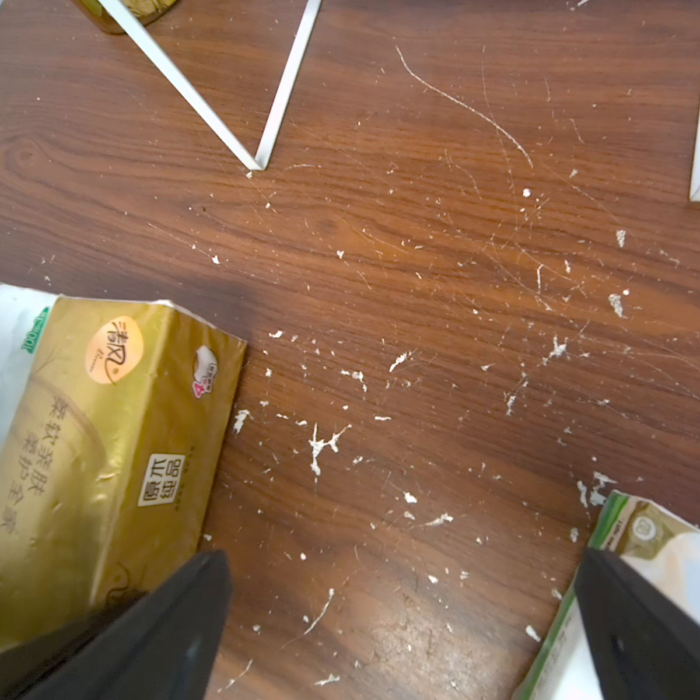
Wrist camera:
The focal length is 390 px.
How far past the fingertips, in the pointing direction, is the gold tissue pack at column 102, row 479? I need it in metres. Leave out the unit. 0.075
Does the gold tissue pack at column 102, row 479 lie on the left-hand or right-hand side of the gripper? left
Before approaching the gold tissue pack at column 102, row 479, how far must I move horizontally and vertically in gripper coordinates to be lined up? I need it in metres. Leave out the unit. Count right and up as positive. -0.133, -0.044
